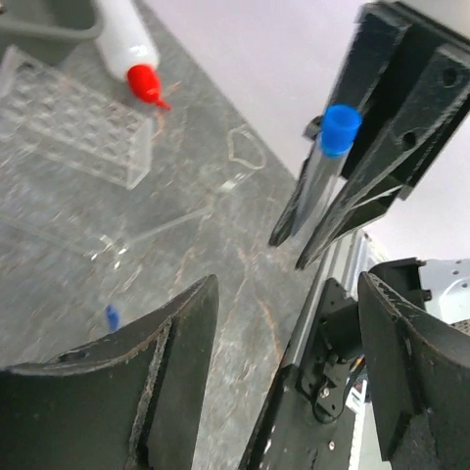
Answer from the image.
(1) Swinging the camera right or left: which one points it more away from the grey tray located at (46, 28)?
A. right
B. left
Solution: A
(2) Could the gripper sweep through the whole left half of the photo and hit the part of the grey tray located at (46, 28)?
A. no
B. yes
Solution: B
(3) Want the blue cap located at (342, 119) farther from the image centre? Push it from which side, left or right?
A. left
B. right
Solution: A
(4) Which side of the blue cap located at (342, 119) would you tap to send it toward the middle of the picture, left or right?
A. left
B. right
Solution: B
